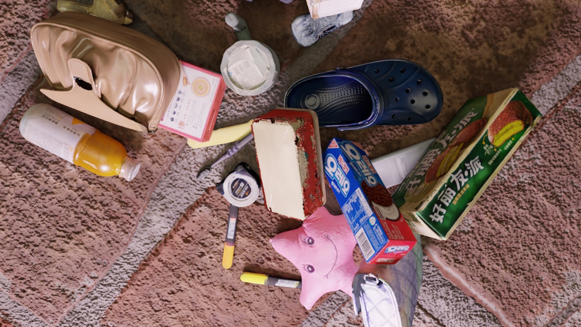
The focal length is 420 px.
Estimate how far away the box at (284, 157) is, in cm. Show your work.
Edge pixels: (282, 107), (295, 219)
True size parallel to the image plane ≈ 17.6 cm
Size in pixels = √((295 - 282)² + (219 - 107)²) = 113 px
Depth = focal length · true size / size in pixels = 420 · 17.6 / 113 = 65.4 cm
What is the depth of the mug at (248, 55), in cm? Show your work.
Edge pixels: (237, 14), (238, 94)
True size parallel to the image plane ≈ 12.0 cm
Size in pixels = √((238 - 237)² + (94 - 14)²) = 80 px
Depth = focal length · true size / size in pixels = 420 · 12.0 / 80 = 63.0 cm
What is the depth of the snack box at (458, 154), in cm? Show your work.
Edge pixels: (518, 89), (410, 228)
True size parallel to the image plane ≈ 26.3 cm
Size in pixels = √((518 - 410)² + (228 - 89)²) = 176 px
Depth = focal length · true size / size in pixels = 420 · 26.3 / 176 = 62.8 cm
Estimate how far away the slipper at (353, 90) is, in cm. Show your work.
Edge pixels: (284, 103), (441, 89)
True size parallel to the image plane ≈ 24.6 cm
Size in pixels = √((441 - 284)² + (103 - 89)²) = 158 px
Depth = focal length · true size / size in pixels = 420 · 24.6 / 158 = 65.4 cm
